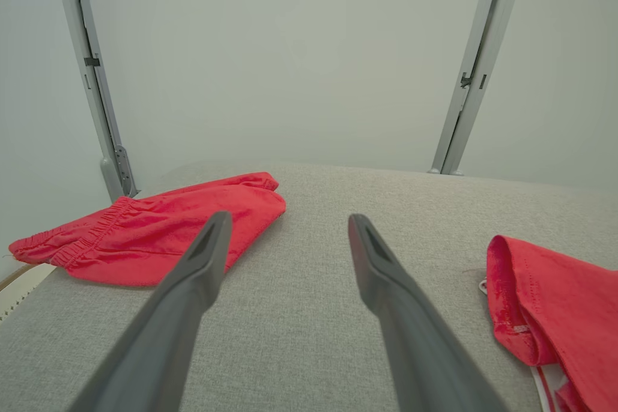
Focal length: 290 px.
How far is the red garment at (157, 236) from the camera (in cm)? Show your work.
Real size ~ 27.9 cm
Endpoints: (25, 261), (280, 214)
Size in the image = sqrt((280 - 25)**2 + (261 - 214)**2) = 259 px
Distance from the camera = focal length * real size / size in the image = 290 * 27.9 / 259 = 31.2 cm
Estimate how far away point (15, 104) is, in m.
0.540
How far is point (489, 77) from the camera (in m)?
0.714
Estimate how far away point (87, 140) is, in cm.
74.6
